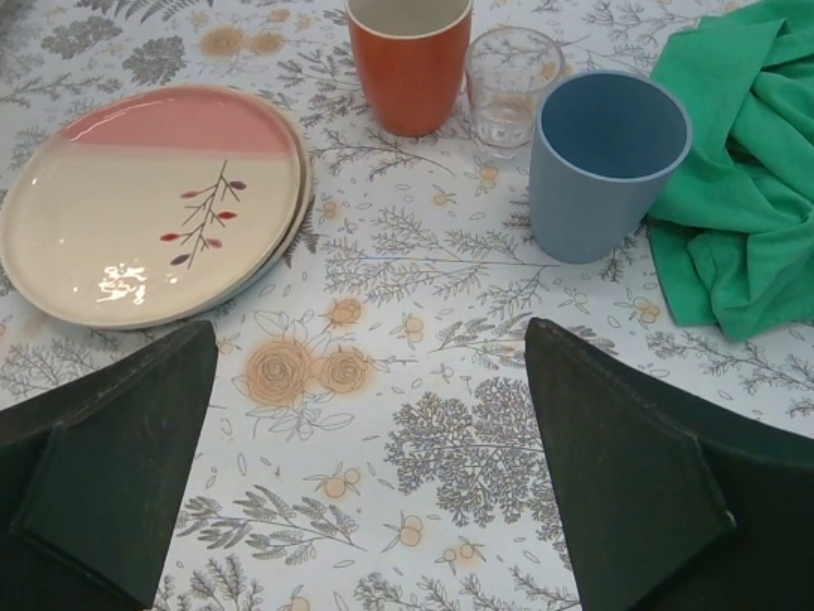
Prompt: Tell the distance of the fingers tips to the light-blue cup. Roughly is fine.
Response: 259 millimeters.

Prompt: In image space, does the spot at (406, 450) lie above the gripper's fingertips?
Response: No.

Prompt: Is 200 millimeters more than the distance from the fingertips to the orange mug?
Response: No.

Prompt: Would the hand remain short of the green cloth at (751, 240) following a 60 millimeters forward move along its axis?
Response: Yes.

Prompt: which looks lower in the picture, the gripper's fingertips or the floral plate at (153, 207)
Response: The gripper's fingertips.

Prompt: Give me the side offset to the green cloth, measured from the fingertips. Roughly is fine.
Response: Right 205 millimeters.

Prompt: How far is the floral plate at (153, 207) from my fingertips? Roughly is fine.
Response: 299 millimeters.

